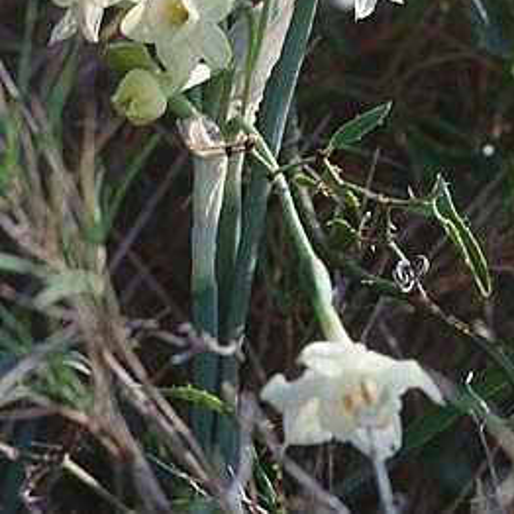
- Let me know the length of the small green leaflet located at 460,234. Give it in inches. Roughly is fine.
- 1 inch.
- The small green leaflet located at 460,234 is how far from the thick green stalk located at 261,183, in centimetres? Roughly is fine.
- 5 centimetres.
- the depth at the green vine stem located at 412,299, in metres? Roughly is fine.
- 0.50 metres.
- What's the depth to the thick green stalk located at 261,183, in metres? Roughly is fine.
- 0.53 metres.
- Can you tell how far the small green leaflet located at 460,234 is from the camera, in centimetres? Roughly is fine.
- 49 centimetres.
